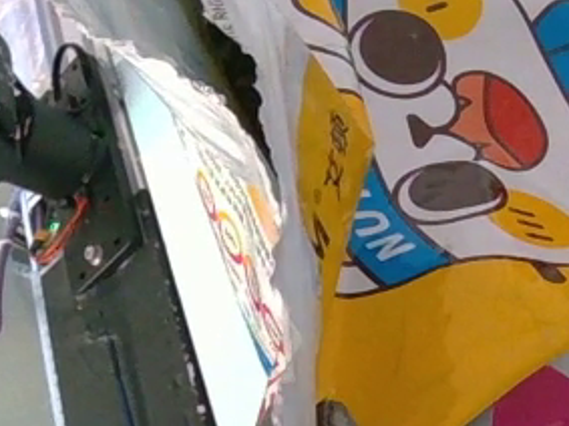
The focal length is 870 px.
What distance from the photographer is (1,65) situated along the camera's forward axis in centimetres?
57.2

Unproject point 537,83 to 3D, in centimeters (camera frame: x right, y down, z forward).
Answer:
(6.0, -3.0, 20.8)

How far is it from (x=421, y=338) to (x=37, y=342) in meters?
0.52

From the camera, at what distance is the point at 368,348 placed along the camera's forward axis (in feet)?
0.51

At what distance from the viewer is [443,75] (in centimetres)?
20.5

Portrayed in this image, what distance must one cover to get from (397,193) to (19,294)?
1.785 feet

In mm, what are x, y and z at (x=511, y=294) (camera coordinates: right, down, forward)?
(44, 16, 166)

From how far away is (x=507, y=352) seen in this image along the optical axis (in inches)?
6.18

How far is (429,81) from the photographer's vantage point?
0.667 ft

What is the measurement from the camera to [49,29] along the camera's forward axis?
30.28 inches

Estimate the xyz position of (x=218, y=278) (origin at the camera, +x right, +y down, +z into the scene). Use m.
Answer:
(-0.040, 0.041, 0.526)

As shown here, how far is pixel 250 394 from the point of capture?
478mm

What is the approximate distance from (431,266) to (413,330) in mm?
16

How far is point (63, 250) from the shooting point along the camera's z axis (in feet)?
2.10

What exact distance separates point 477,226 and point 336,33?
0.197ft

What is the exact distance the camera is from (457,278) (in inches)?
6.59
